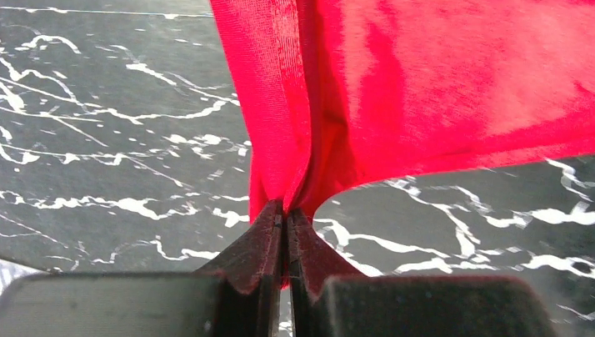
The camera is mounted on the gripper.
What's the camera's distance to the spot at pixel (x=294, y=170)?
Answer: 0.152 m
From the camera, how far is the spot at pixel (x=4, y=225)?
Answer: 0.282 m
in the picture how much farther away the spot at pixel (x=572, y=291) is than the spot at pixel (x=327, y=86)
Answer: 0.057 m
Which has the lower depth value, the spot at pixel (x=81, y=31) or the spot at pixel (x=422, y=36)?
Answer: The spot at pixel (x=422, y=36)
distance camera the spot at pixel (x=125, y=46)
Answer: 0.191 m
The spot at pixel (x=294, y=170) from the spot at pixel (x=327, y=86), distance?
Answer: 0.043 m
